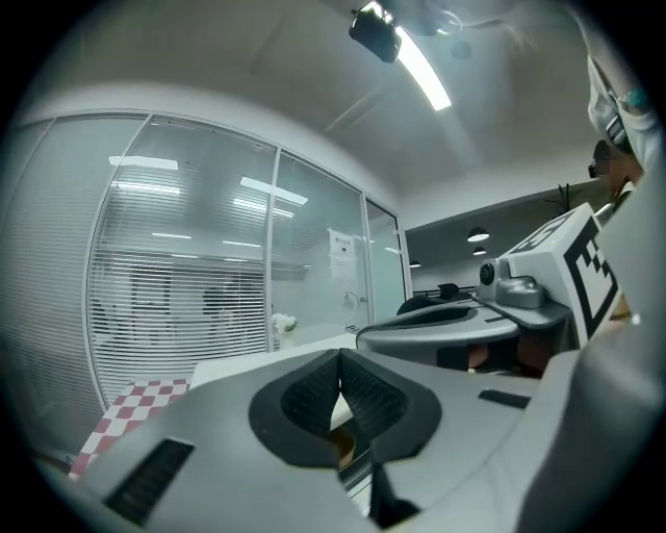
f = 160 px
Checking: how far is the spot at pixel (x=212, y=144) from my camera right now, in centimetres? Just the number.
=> 75.9
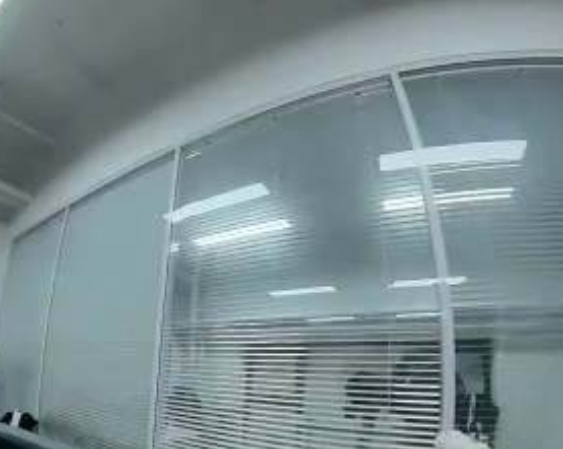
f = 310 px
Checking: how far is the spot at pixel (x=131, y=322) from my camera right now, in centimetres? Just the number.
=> 128.0
